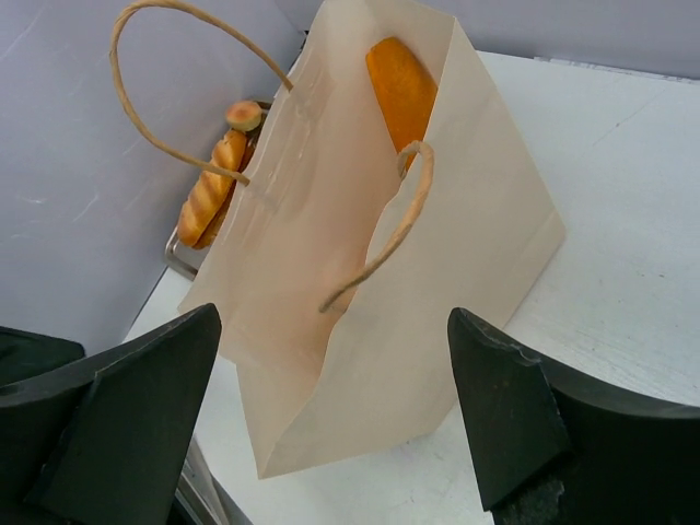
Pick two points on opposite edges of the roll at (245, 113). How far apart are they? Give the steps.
Real size ≈ 5.3 cm
Endpoints: (245, 101), (245, 131)
Apparent size = 131 − 101 = 30 px
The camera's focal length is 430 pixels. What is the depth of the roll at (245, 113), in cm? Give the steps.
Depth = focal length × real size / apparent size = 430 × 5.3 / 30 = 76.0 cm
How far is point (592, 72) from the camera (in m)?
0.511
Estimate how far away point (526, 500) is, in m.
0.087
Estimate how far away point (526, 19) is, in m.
0.514
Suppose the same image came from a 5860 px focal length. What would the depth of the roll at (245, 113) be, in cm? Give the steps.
Depth = focal length × real size / apparent size = 5860 × 5.3 / 30 = 1035.3 cm
